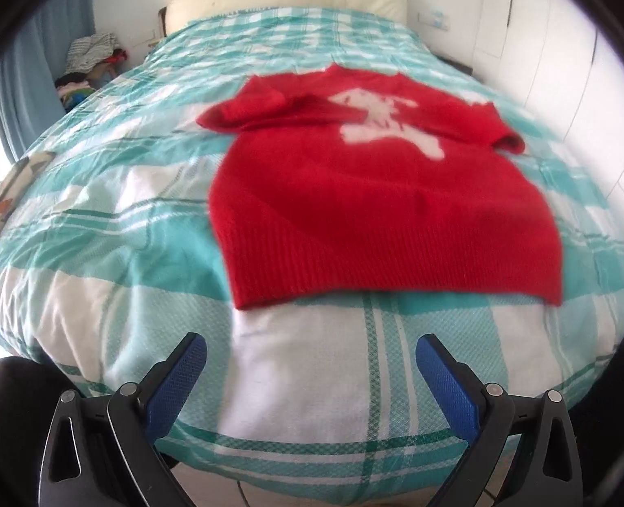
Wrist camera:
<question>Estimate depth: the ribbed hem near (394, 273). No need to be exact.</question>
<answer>6 inches.</answer>
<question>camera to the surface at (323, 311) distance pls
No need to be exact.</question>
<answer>5 inches.</answer>
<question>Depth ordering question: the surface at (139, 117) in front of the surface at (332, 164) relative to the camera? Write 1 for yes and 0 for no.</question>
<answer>0</answer>
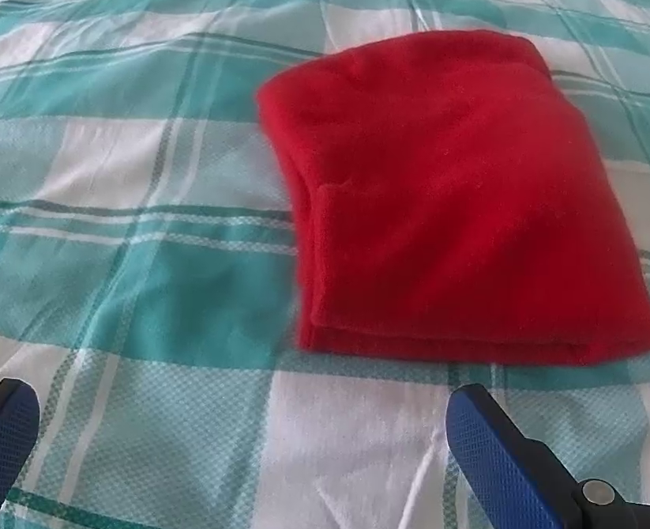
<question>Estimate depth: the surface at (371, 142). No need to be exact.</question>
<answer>10 inches.</answer>
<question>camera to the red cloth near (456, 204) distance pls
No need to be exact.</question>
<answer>8 inches.</answer>
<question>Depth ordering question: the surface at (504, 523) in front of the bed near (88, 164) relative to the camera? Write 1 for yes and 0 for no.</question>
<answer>1</answer>
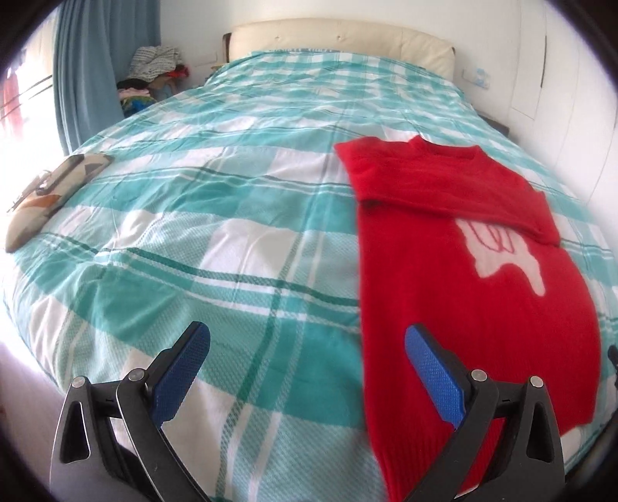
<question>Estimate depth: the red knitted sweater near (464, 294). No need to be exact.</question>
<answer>7 inches.</answer>
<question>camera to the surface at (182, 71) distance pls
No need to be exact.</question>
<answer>57 inches.</answer>
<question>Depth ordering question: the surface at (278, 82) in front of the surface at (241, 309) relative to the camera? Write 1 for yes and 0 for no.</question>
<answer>0</answer>
